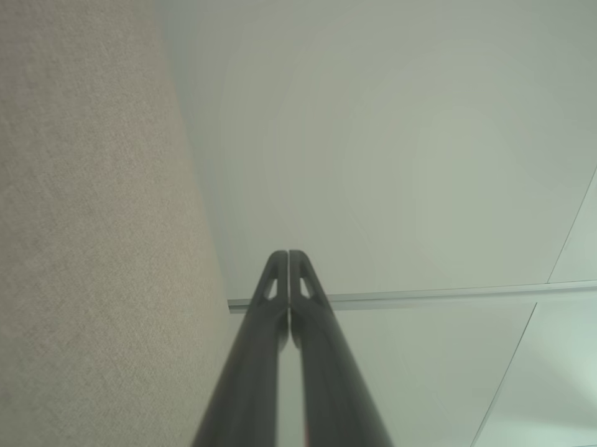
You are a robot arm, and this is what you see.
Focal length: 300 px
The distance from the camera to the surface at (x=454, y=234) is 833 mm.
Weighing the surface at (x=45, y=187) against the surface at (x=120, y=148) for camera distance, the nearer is the surface at (x=45, y=187).
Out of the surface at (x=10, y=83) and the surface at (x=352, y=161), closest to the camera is the surface at (x=10, y=83).
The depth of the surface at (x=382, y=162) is 724 mm.
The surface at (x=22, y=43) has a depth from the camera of 150 mm.
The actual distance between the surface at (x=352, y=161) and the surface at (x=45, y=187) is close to 631 mm.
